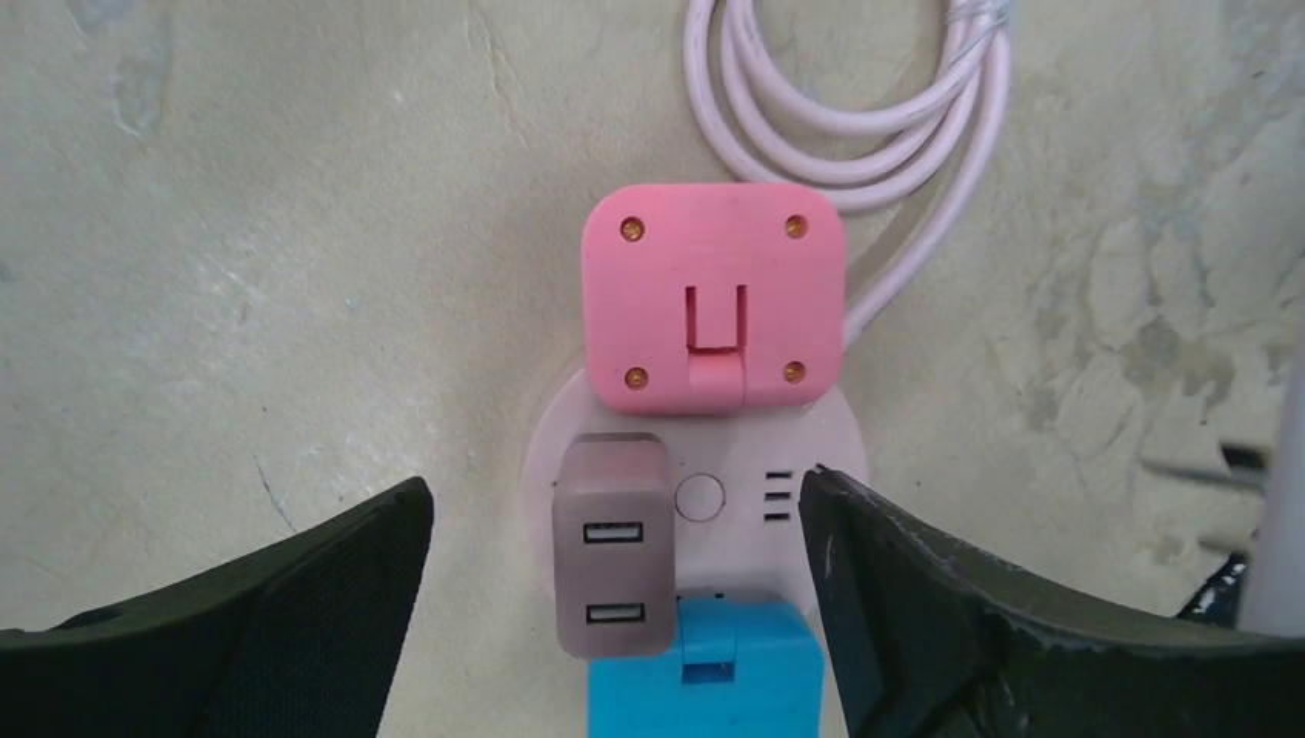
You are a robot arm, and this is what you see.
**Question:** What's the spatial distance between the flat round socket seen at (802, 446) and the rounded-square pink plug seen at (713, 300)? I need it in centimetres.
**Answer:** I'd say 5 cm.

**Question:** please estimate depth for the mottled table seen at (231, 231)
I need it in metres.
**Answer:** I'd estimate 0.18 m.

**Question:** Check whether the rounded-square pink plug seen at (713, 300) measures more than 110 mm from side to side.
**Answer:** No.

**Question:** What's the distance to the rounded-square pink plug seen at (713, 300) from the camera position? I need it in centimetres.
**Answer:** The rounded-square pink plug seen at (713, 300) sits about 16 cm away.

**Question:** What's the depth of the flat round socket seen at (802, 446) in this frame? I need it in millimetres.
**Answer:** Depth: 187 mm.

